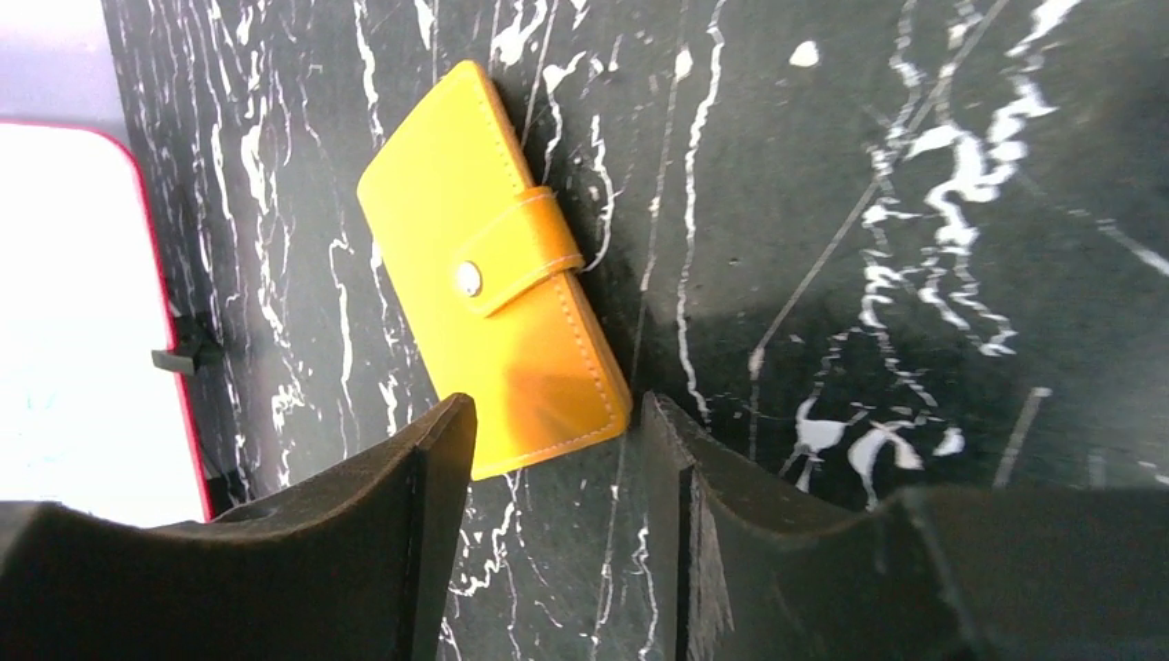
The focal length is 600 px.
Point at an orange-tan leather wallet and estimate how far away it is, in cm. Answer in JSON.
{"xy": [480, 255], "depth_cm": 15.4}
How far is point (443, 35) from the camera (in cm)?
17.8
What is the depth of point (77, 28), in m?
0.438
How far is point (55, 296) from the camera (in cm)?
38.0
